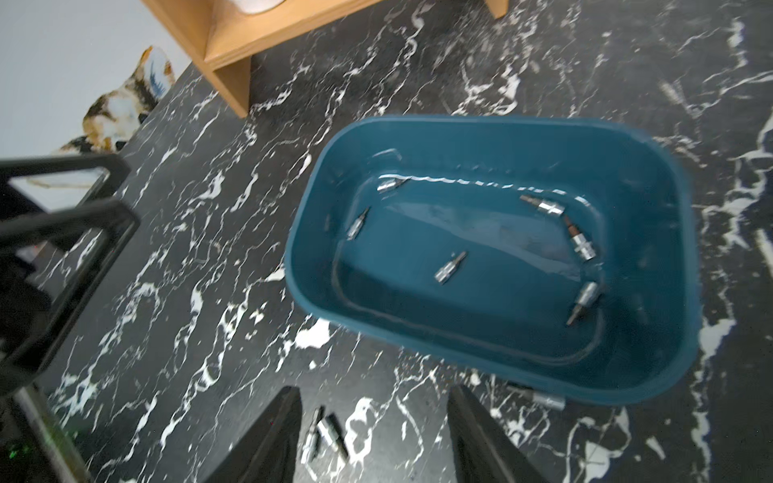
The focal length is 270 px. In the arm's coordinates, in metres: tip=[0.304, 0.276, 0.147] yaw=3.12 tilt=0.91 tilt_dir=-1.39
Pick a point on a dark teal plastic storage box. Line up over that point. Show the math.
Dark teal plastic storage box: pixel (487, 320)
Going straight down, the gripper lands at: (418, 385)
Error right in the picture ≈ 0.057 m
Error up in the picture ≈ 0.044 m
Picture right, in the arm's axes = (cos(yaw), sin(yaw)) = (cos(3.12), sin(3.12)) = (-1.000, 0.022)
Picture up, in the arm's axes = (-sin(yaw), cos(yaw)) = (-0.022, -1.000)
Move = error right × picture right + error up × picture up = 0.057 × (-1.000, 0.022) + 0.044 × (-0.022, -1.000) = (-0.058, -0.043) m
New position = tip + move = (0.304, 0.276) + (-0.058, -0.043) = (0.246, 0.233) m
Length of the move = √((-0.058)² + (-0.043)²) = 0.072 m
Already lined up (within 0.02 m)? 0.072 ≥ 0.02, so no
